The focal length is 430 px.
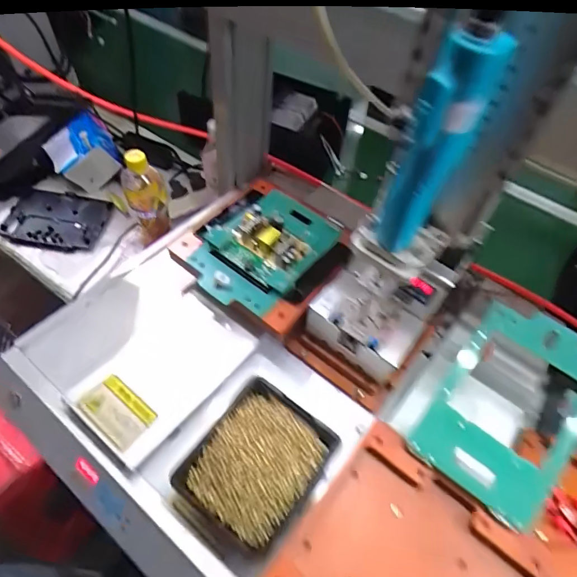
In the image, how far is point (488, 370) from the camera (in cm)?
51.8

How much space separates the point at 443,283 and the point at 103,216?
0.691 m

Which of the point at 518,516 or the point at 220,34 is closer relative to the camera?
the point at 518,516

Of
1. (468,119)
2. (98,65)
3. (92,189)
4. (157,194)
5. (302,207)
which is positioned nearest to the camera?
(468,119)

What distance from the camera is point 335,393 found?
53.2 cm

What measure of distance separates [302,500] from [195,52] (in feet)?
5.027

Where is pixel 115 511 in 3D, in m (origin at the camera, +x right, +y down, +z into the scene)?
(-0.186, 0.240, 0.460)

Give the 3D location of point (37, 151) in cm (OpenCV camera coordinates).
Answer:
(-50.7, -27.6, 86.6)

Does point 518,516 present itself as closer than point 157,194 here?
Yes

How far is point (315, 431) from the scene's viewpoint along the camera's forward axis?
0.449 m

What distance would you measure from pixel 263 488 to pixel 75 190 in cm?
74.3

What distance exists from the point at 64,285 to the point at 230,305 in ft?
1.288

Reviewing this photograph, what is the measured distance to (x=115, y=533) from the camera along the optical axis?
1.500ft

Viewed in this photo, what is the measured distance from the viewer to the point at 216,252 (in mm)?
556

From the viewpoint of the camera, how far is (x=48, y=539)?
105.3 centimetres

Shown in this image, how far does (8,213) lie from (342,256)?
68.0 cm

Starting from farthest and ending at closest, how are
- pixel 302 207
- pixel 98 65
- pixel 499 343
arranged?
pixel 98 65 > pixel 302 207 > pixel 499 343

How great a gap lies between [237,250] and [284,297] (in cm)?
9.3

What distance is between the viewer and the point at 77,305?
0.693 meters

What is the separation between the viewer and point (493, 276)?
2.064 ft

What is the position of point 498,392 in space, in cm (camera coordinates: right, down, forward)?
(25.6, 12.6, 52.3)

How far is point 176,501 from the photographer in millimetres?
448

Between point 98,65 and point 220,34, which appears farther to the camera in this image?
point 98,65
